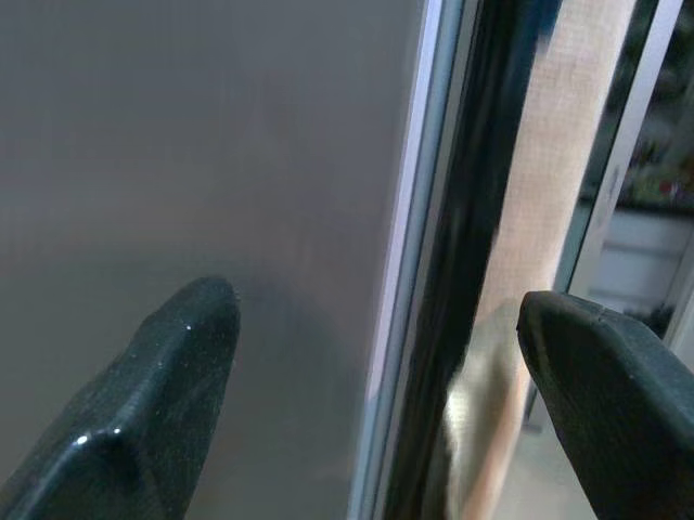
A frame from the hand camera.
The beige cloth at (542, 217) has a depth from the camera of 10.8 cm.
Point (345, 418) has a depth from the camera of 12.4 cm.
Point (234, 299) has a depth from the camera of 9.6 cm.
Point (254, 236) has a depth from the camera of 11.2 cm.
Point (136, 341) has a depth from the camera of 6.9 cm.
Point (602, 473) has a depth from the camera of 7.2 cm.
